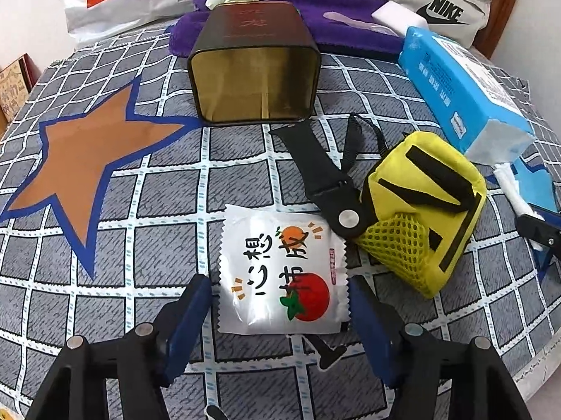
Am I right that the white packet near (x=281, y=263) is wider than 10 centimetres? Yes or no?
no

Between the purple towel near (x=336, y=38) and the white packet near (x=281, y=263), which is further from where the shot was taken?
the purple towel

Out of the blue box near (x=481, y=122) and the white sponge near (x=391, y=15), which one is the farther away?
the white sponge

